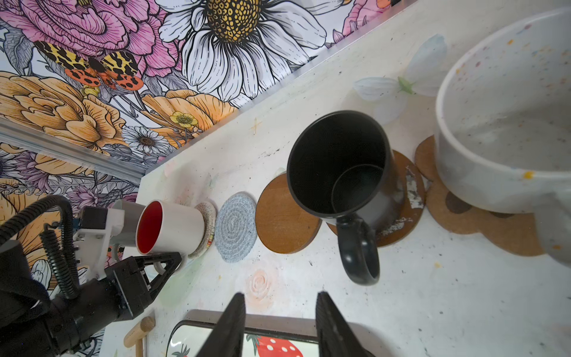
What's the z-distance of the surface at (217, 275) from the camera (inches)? It's about 13.4 inches away.
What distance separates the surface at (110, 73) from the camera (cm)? The depth is 39.5 centimeters.
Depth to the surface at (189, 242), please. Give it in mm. About 351 millimeters.
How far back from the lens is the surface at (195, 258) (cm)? Depth: 38.4 centimeters.
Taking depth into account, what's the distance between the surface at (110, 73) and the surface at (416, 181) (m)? Just about 0.550 meters.
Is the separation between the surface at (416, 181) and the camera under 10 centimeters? no
